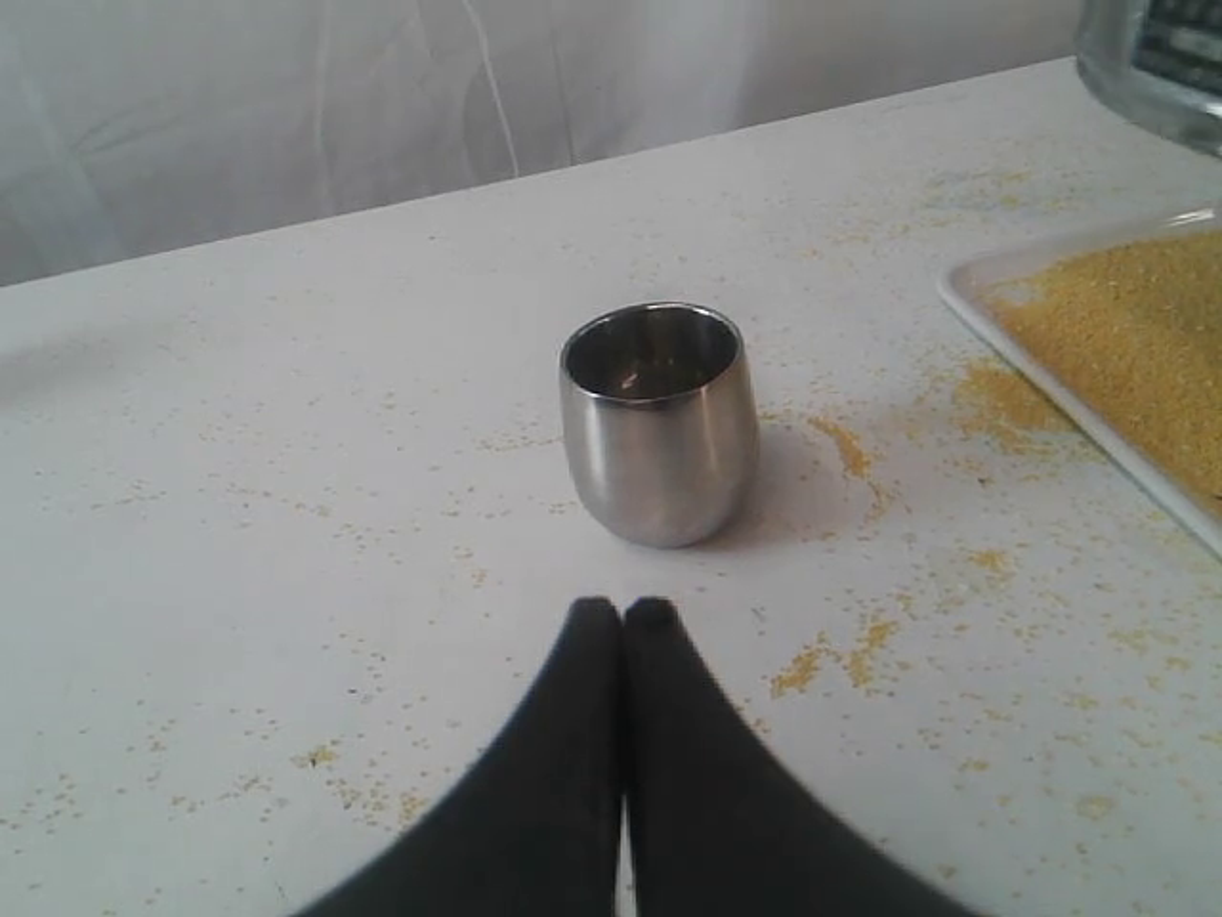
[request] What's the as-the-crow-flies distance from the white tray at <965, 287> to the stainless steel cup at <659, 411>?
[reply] Close to 0.248 meters.
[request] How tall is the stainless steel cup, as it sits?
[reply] I'd say 0.074 meters.
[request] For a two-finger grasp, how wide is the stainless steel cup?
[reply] Approximately 0.070 meters.
